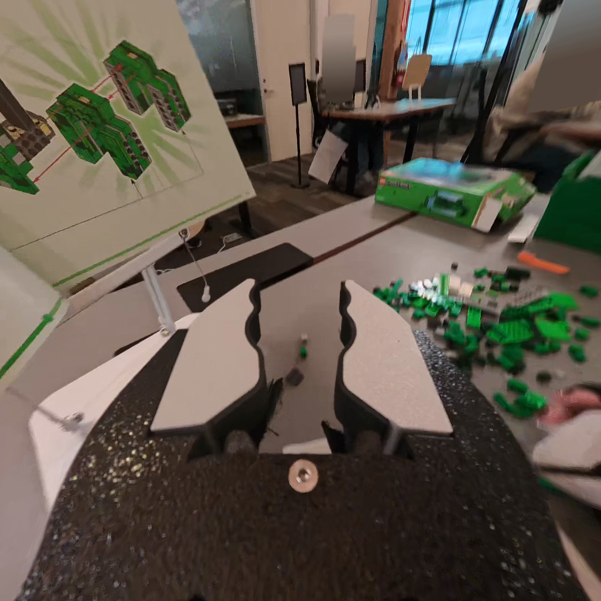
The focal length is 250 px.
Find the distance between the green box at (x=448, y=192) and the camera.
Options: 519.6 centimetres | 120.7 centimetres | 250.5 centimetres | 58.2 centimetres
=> 58.2 centimetres
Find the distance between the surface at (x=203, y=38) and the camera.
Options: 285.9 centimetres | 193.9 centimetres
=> 285.9 centimetres
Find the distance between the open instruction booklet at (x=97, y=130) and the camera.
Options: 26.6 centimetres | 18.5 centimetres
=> 18.5 centimetres
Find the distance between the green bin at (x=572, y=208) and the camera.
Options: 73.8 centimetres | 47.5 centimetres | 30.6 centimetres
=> 47.5 centimetres
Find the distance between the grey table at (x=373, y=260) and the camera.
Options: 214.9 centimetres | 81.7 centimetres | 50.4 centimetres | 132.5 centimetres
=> 50.4 centimetres
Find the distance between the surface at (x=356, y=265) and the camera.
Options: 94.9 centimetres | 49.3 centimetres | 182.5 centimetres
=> 49.3 centimetres
